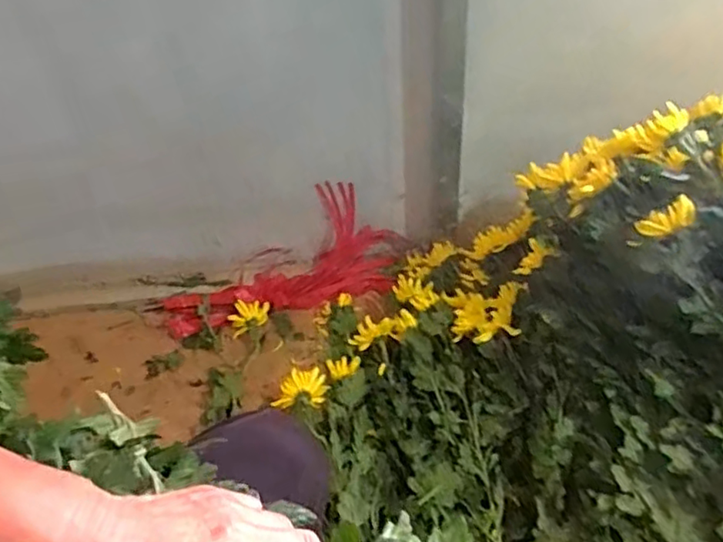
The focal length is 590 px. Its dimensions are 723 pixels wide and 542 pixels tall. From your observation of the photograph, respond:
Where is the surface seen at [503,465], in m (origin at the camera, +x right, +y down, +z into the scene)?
(0.183, 0.250, 0.765)

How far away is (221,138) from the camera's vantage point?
1024mm

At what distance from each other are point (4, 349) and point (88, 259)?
2.070 ft

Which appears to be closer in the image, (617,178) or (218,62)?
(617,178)

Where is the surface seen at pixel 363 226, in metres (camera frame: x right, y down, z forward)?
(0.003, -0.083, 1.113)

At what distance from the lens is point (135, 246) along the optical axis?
1.130m

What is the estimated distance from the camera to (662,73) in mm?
1004

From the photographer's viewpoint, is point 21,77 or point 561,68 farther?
point 561,68

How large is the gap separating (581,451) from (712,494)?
13.2 centimetres

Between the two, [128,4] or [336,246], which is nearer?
[128,4]

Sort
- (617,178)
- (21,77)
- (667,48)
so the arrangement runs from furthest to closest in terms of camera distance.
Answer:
1. (667,48)
2. (21,77)
3. (617,178)

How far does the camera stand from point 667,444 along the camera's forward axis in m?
0.620

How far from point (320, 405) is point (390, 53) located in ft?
1.910

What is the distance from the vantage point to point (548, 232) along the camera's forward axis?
80.3 cm

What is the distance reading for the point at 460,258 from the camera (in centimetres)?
102.7

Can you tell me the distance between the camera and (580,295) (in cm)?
76.0

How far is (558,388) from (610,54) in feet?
1.981

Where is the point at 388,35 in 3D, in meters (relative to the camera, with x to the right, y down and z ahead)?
(0.044, -0.383, 0.965)

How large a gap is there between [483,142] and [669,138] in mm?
445

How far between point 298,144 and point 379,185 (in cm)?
16.5

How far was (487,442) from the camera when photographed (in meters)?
0.792

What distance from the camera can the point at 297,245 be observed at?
112.8cm

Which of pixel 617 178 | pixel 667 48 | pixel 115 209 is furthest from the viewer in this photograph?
pixel 115 209
